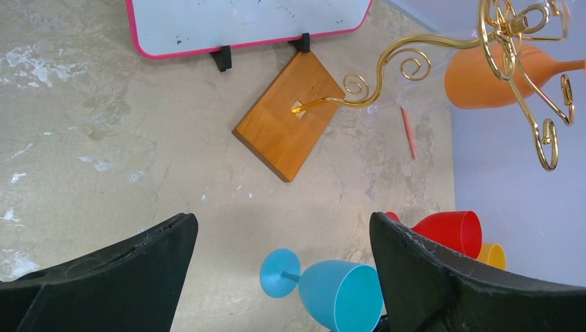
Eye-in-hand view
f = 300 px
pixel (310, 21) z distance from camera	48.4 centimetres
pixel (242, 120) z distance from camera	43.2 centimetres
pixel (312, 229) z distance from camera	51.2 centimetres
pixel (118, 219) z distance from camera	34.4 centimetres
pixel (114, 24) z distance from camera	36.0 centimetres
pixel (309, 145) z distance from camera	49.8 centimetres
